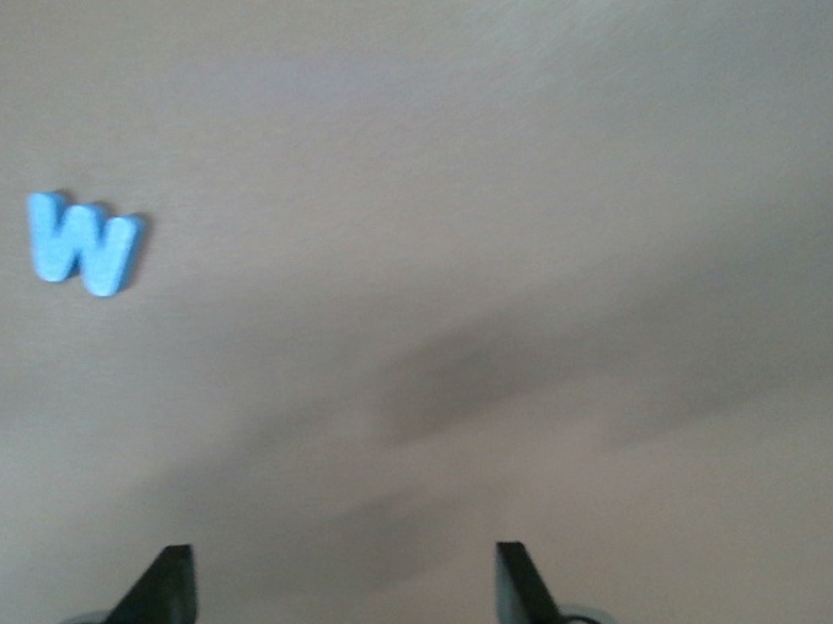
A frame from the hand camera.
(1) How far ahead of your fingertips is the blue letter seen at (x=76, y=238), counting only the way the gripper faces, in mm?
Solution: Around 48 millimetres to go.
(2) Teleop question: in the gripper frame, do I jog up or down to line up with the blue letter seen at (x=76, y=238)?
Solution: It's up.
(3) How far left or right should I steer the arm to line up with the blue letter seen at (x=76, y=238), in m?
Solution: That's 0.099 metres to the left.
